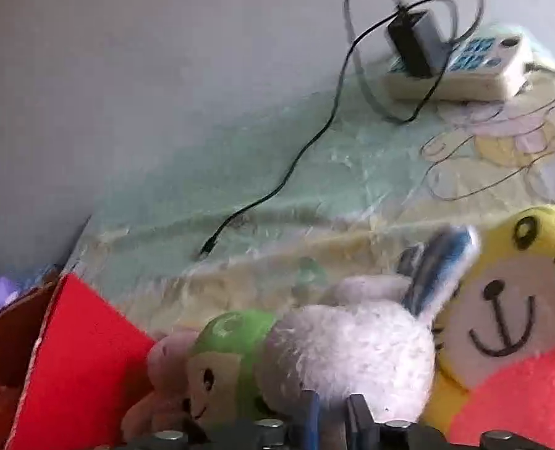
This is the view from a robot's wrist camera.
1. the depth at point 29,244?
Depth: 36.3 in.
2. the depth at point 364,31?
Depth: 23.2 in.
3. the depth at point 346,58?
Depth: 24.3 in.
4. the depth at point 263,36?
Depth: 24.0 in.
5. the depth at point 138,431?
Depth: 12.6 in.
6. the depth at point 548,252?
Depth: 7.1 in.
